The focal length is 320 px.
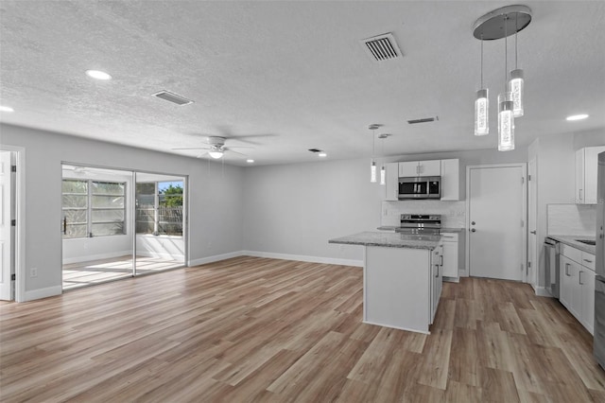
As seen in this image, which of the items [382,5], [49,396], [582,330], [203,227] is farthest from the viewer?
[203,227]

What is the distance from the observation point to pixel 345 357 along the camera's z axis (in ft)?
9.46

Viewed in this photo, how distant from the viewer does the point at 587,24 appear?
1.85 metres

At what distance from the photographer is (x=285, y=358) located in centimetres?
286

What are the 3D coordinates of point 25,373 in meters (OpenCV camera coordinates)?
(-2.20, 1.36, 2.57)

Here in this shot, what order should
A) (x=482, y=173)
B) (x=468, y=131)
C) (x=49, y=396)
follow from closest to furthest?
(x=49, y=396) < (x=468, y=131) < (x=482, y=173)

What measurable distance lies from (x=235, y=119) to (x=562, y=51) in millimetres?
3139

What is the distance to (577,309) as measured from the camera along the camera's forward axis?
144 inches

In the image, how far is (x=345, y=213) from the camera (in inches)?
291

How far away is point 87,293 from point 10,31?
13.6 ft

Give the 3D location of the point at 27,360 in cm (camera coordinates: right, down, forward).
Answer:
(-236, 137, 278)

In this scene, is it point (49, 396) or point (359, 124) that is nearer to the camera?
point (49, 396)

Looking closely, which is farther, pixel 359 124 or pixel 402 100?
pixel 359 124

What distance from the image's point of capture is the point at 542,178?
15.6 ft

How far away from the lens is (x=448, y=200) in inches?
237

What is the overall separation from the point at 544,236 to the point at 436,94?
10.6 ft

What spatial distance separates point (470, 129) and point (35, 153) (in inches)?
240

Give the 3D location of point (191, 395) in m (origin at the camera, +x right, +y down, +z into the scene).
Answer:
(-0.78, 1.37, 2.28)

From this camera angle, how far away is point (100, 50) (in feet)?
7.27

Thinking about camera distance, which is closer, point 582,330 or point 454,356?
point 454,356

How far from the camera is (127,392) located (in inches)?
91.2

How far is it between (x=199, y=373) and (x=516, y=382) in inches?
96.5

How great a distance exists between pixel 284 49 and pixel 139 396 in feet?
8.53
